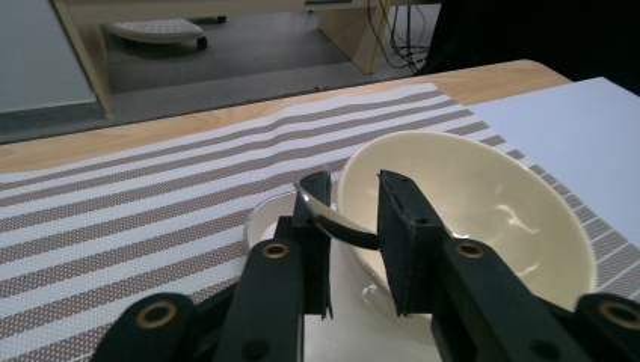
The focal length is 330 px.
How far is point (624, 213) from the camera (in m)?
0.27
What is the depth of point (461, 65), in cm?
137.9
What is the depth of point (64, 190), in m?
0.22
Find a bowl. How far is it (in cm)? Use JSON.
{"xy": [498, 207], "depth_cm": 19.3}
